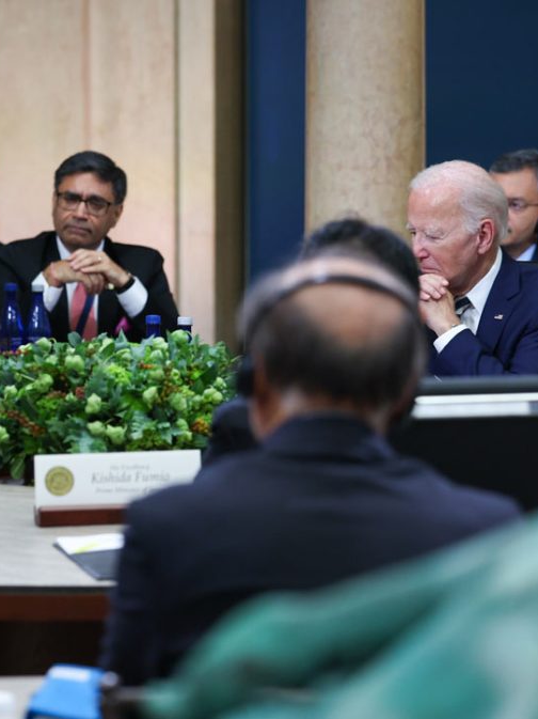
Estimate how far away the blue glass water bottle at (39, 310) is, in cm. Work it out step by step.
Opposite edges: (35, 284), (38, 340)
True span ≈ 18.4 cm
Apparent span = √((38 − 35)² + (340 − 284)²) = 56 px
Focal length ≈ 3140 px
Distance from the camera = focal length × true span ÷ apparent span = 3140 × 18.4 ÷ 56 = 1031.7 cm
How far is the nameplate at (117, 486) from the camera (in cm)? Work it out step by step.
Opposite edges: (33, 474), (200, 467)
True span ≈ 31.0 cm
Apparent span = √((200 − 33)² + (474 − 467)²) = 167 px
Distance from the camera = focal length × true span ÷ apparent span = 3140 × 31.0 ÷ 167 = 582.9 cm
